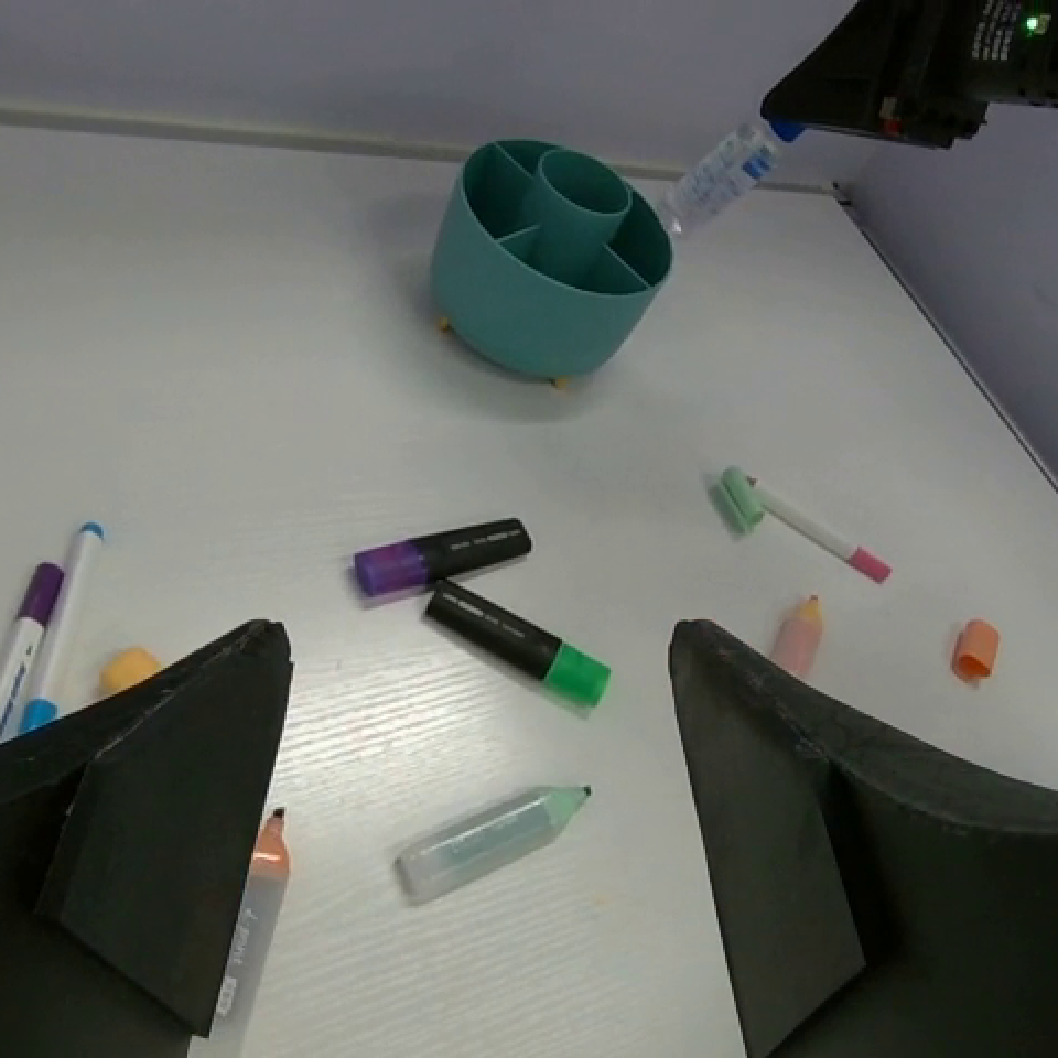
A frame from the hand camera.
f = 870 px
The round teal plastic organiser is approximately 137 mm in width.
Between the round teal plastic organiser and the purple-and-white pen at column 27, row 633, the one lying at greater depth is the round teal plastic organiser.
